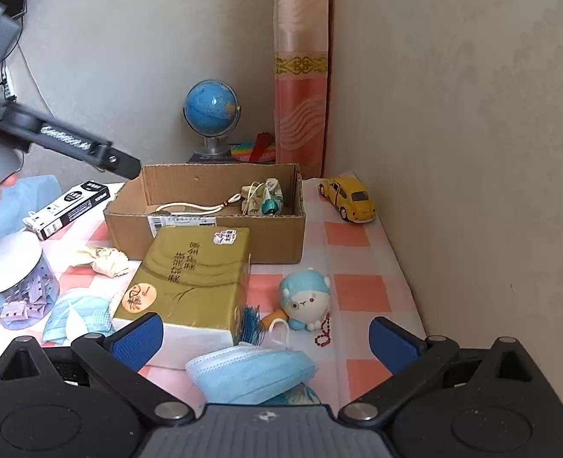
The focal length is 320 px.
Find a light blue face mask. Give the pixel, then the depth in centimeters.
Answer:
(250, 372), 19.6 centimeters

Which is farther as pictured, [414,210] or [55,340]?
[414,210]

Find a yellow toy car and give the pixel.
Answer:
[349,200]

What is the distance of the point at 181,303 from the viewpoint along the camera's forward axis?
0.748 ft

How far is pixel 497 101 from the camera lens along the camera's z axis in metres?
0.180

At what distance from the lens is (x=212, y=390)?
0.184 meters

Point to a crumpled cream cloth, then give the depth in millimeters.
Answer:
(106, 260), 320 millimeters

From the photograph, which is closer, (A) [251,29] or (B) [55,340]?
(B) [55,340]

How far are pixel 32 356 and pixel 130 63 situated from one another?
4.585 feet

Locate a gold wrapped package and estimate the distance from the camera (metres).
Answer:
(188,280), 0.249 metres

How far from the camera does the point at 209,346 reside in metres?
0.219

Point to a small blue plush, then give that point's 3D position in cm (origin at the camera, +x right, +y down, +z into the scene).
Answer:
[306,299], at (2.2, 6.0, 26.8)

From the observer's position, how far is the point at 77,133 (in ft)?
0.588

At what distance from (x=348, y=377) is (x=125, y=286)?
0.251 meters

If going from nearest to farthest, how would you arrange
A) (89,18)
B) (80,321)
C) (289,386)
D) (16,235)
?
(289,386) < (80,321) < (16,235) < (89,18)

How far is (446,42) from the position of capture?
0.779 feet

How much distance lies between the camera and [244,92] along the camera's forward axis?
3.997 feet

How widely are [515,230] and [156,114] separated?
1.365m

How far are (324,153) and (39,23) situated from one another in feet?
4.681

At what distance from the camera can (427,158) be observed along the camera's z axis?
11.95 inches

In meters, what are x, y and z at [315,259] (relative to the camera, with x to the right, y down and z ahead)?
(0.040, 0.035, 0.371)

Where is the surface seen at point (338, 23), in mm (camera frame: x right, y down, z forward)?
(151, -527, 696)

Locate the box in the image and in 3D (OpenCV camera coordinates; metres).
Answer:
(209, 224), at (-0.073, -0.005, 0.325)
